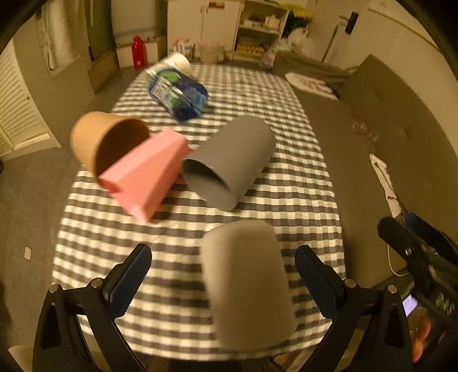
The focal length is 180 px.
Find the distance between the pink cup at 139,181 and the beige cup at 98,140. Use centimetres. 6 centimetres
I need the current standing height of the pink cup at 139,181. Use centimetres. 6 centimetres
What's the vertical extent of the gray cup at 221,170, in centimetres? 7 centimetres
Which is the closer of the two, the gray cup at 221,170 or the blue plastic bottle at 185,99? The gray cup
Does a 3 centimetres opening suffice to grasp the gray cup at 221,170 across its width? No
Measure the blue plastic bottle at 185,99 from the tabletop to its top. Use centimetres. 7 centimetres
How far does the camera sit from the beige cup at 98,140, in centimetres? 13 centimetres
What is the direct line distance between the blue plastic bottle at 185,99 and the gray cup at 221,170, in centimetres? 15 centimetres
